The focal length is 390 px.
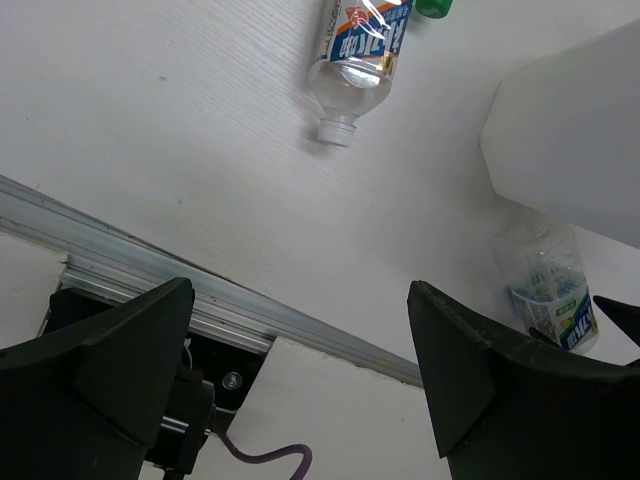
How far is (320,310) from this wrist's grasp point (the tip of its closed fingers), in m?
0.270

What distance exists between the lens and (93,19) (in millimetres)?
306

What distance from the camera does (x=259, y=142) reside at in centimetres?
35.8

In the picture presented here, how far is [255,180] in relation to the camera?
36.5cm

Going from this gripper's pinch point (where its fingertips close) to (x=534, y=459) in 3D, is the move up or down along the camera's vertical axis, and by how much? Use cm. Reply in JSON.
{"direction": "down", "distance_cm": 2.1}

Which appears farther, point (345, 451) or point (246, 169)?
point (345, 451)

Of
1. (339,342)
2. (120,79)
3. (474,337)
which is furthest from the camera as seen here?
(339,342)

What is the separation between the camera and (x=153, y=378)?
0.116 m

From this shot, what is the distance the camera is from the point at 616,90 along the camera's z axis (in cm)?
25.8

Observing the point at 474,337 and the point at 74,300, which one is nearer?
the point at 474,337

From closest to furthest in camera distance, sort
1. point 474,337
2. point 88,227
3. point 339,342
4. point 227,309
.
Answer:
point 474,337 → point 88,227 → point 227,309 → point 339,342

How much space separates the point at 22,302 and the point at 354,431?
36.4cm

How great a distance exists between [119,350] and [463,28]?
415 mm

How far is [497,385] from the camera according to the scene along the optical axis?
0.255 ft

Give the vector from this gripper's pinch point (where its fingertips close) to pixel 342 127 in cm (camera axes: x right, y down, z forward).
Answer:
(3.0, -11.4, 17.7)

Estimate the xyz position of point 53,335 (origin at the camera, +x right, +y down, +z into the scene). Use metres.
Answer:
(-0.060, 0.021, 0.090)

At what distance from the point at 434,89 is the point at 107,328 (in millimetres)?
379

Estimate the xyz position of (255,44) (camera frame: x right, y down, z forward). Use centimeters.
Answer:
(-4.9, -17.2, 33.7)

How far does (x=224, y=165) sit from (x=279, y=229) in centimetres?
7.9

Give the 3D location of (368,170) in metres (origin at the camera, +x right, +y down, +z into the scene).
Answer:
(0.055, -0.073, 0.389)

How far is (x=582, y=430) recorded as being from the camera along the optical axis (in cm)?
5.5

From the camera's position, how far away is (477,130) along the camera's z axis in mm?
407

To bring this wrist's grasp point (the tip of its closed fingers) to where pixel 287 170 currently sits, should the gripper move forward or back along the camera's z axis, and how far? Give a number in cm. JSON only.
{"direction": "forward", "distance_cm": 22.1}

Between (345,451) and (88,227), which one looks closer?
(88,227)

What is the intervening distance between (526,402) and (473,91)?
0.396m

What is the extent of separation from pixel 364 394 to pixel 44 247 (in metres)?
0.354

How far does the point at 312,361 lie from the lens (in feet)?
1.386
